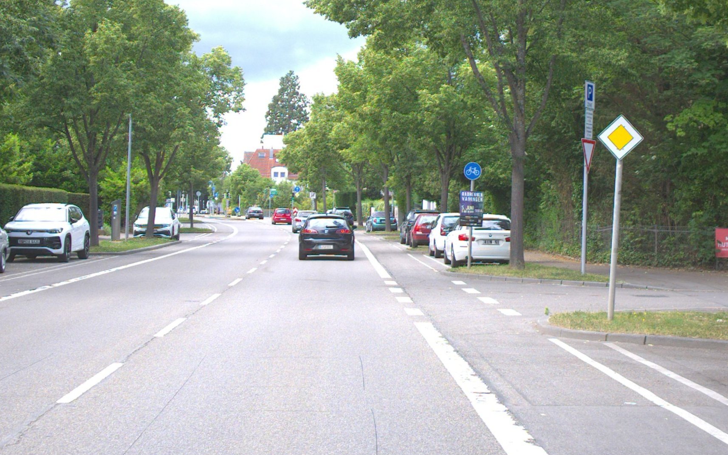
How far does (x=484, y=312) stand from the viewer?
22394 millimetres

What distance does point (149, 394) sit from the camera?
11946 millimetres

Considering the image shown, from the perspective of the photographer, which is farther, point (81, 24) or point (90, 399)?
point (81, 24)

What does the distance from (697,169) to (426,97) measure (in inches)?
714

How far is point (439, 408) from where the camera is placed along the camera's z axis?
11.4m

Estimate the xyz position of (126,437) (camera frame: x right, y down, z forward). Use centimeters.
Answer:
(-158, 139, 965)

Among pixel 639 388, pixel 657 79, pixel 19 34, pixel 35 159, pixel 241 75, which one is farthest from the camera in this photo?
pixel 35 159

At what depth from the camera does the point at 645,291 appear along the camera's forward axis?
28717mm

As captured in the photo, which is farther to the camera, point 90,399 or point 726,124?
point 726,124

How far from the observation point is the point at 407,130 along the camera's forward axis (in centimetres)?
5312

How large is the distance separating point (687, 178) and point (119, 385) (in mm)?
26747

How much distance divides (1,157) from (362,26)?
41728 millimetres

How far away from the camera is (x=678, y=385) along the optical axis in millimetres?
13071

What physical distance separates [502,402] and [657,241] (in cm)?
2662

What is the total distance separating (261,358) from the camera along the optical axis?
49.4ft

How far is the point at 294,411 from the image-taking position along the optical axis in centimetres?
1111

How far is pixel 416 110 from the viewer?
53043 millimetres

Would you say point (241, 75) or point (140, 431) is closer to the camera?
point (140, 431)

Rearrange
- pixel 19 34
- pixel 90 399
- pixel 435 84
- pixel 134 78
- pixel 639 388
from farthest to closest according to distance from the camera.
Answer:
pixel 435 84 → pixel 134 78 → pixel 19 34 → pixel 639 388 → pixel 90 399

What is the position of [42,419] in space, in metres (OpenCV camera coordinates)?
(-2.34, 1.39, 10.58)

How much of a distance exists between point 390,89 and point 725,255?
66.9 ft

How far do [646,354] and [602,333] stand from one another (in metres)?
1.75

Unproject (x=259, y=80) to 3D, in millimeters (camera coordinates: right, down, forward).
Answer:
(-4639, -6471, 64553)
